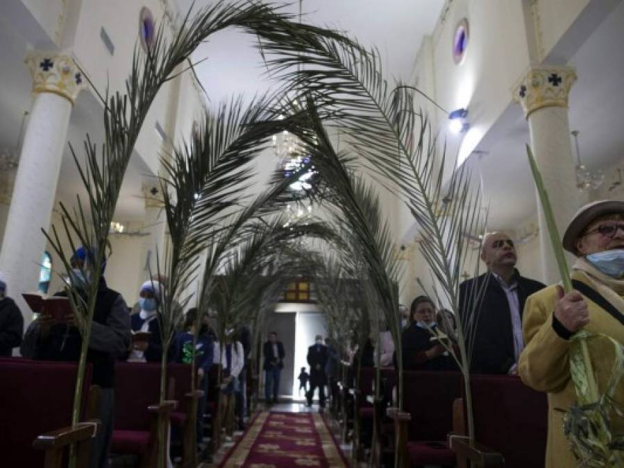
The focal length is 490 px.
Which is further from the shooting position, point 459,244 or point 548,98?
point 548,98

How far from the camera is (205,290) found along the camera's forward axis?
3963mm

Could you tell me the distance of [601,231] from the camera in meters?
1.61

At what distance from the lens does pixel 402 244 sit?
50.5 ft

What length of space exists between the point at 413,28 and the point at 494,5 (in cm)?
418

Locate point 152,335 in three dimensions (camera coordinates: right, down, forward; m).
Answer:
(-1.41, 0.90, 4.35)

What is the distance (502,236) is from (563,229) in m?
2.91

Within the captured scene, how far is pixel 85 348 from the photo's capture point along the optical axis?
2.07 m

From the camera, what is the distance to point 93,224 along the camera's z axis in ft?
7.19

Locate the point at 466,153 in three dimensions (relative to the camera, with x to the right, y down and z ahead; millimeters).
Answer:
(2906, -1512, 9219)

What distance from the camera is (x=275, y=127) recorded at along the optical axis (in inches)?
129

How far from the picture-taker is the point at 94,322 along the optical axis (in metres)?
2.61

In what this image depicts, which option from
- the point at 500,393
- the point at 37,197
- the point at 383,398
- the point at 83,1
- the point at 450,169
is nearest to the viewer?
the point at 500,393

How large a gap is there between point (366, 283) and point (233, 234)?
1337 mm

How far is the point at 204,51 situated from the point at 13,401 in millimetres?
12164

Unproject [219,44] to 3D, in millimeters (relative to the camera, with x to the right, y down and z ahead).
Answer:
(-2352, -4845, 12508)

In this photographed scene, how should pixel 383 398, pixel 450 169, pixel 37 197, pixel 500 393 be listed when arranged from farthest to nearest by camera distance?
pixel 450 169
pixel 37 197
pixel 383 398
pixel 500 393

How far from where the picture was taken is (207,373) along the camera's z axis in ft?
18.3

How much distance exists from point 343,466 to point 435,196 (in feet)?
10.9

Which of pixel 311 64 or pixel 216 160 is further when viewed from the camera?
pixel 216 160

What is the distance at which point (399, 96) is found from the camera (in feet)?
9.04

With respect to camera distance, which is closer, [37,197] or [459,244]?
[459,244]

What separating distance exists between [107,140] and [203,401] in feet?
12.7
